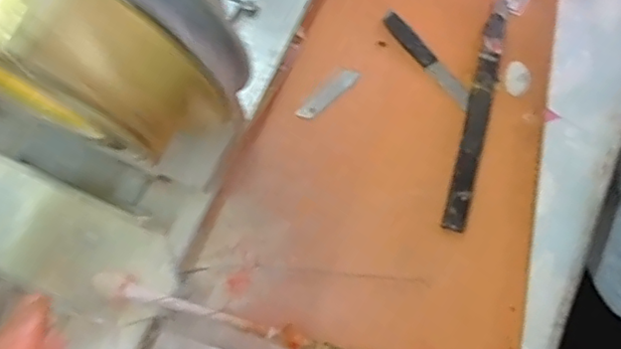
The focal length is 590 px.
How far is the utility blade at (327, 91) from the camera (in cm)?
32.8
